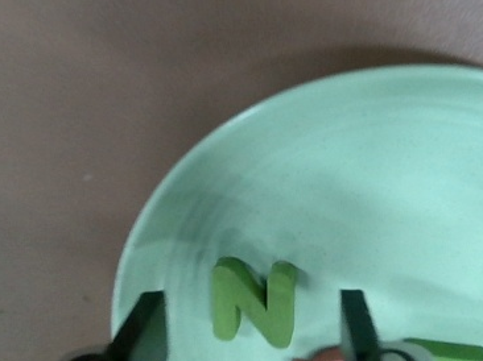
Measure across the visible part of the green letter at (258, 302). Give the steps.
Actual span ≈ 3.0 cm
Endpoints: (212, 299), (294, 306)
Apparent span = √((294 − 212)² + (306 − 299)²) = 82 px
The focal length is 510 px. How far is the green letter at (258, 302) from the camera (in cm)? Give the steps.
Distance = focal length × actual span ÷ apparent span = 510 × 3.0 ÷ 82 = 18.7 cm
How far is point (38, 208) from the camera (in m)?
0.198
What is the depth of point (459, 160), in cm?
16.2
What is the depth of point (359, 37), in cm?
16.3
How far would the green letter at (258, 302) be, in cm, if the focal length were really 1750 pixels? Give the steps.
Distance = focal length × actual span ÷ apparent span = 1750 × 3.0 ÷ 82 = 64.0 cm
